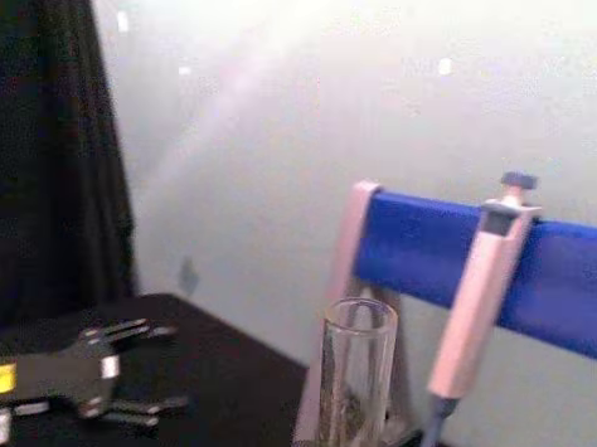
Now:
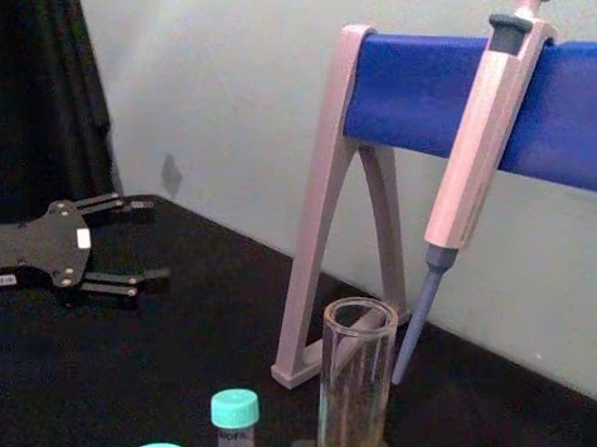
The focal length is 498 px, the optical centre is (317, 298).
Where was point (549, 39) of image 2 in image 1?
[537, 218]
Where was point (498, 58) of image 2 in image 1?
[490, 239]
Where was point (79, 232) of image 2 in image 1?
[108, 360]
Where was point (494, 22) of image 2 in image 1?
[486, 209]
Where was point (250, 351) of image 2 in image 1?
out of view
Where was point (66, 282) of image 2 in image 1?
[92, 412]
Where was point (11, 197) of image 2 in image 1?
[36, 292]
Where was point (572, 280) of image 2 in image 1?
[571, 409]
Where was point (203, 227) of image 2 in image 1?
[217, 330]
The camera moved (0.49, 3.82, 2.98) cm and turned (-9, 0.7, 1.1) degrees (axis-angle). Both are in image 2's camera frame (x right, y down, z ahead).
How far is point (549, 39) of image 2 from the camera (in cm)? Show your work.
Match in image 1: (537, 218)
Lens distortion: small
Corrected for the turn = (537, 218) rotated by (9, -0.7, -1.1) degrees = (536, 131)
Parallax in y = 131 - 39 = 92 px
Pixels from centre = 131 - 298 = -167 px
Depth = (focal length · move down - pixels from centre · move ahead) / parallax = (498 · 3.82 - (-167) · 2.98) / 92 = (1902.36 - (-497.66)) / 92 = 2400.02 / 92 = 26.1 cm
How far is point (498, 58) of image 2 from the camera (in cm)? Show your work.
Match in image 1: (490, 239)
Lens distortion: small
Corrected for the turn = (490, 239) rotated by (9, -0.7, -1.1) degrees = (487, 155)
Parallax in y = 155 - 58 = 97 px
Pixels from centre = 155 - 298 = -143 px
Depth = (focal length · move down - pixels from centre · move ahead) / parallax = (498 · 3.82 - (-143) · 2.98) / 97 = (1902.36 - (-426.14)) / 97 = 2328.5 / 97 = 24.0 cm
